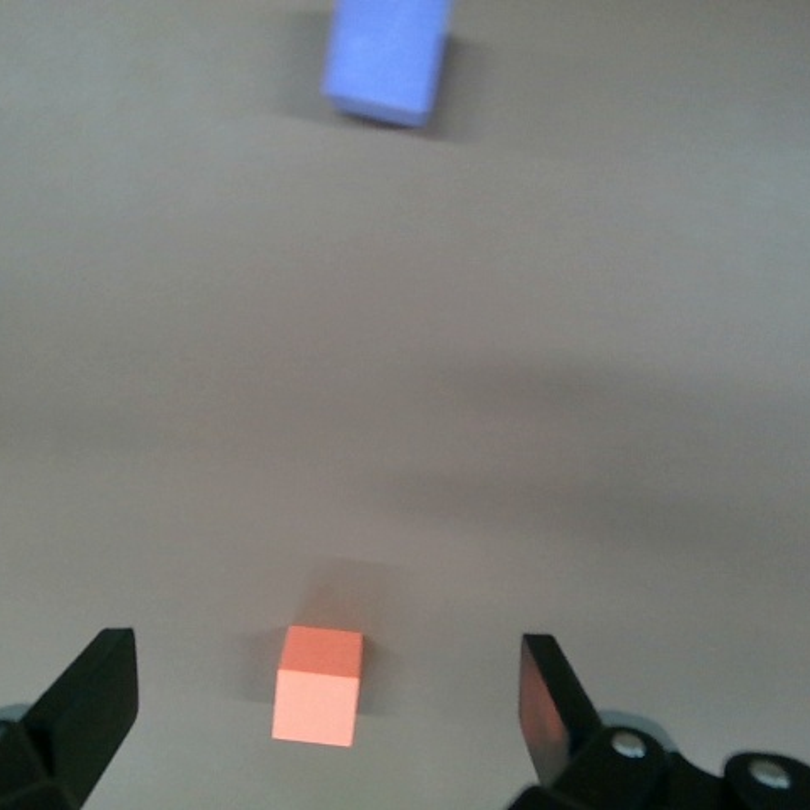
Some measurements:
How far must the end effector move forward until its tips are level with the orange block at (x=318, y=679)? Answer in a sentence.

The orange block at (x=318, y=679) is 30 centimeters ahead.

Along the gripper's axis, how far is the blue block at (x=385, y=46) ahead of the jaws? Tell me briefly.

About 23 centimeters.

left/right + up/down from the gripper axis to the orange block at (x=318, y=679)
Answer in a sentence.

The gripper should go 3 centimeters to the left and 18 centimeters down.

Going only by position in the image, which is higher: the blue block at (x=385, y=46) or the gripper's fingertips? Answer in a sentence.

In the image, the blue block at (x=385, y=46) appears higher than the gripper's fingertips.

